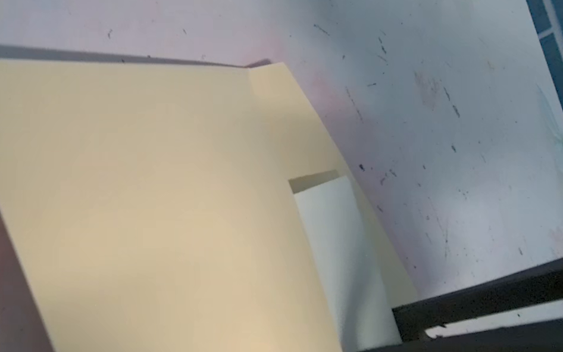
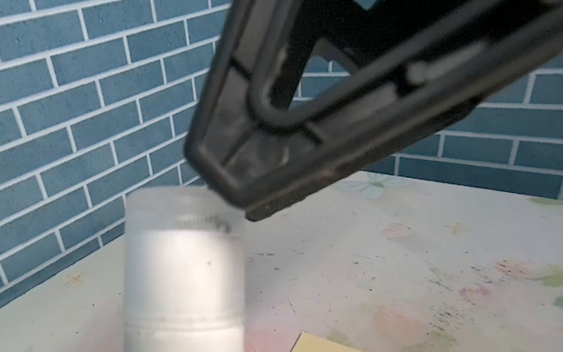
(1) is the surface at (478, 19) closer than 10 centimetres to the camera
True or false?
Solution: True.
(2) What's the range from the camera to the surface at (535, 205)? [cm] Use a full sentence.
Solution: Along the camera's viewing axis, the surface at (535, 205) is 60.6 centimetres out.
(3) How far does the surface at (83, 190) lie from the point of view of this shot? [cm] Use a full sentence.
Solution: The distance between the lens and the surface at (83, 190) is 54.7 centimetres.
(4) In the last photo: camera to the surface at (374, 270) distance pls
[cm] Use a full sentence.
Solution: The distance from the camera to the surface at (374, 270) is 48.8 centimetres.
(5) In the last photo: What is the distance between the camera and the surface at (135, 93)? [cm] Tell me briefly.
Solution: The depth of the surface at (135, 93) is 60.9 centimetres.
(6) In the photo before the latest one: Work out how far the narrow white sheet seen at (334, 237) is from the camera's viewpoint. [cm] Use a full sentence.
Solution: The narrow white sheet seen at (334, 237) lies at roughly 16.8 centimetres from the camera.
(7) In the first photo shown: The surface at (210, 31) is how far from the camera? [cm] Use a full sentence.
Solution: The distance between the lens and the surface at (210, 31) is 16.2 centimetres.
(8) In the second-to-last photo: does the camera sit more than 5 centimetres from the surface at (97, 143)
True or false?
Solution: True.
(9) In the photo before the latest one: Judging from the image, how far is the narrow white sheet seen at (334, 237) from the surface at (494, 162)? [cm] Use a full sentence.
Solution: The direct distance between the narrow white sheet seen at (334, 237) and the surface at (494, 162) works out to 21.3 centimetres.
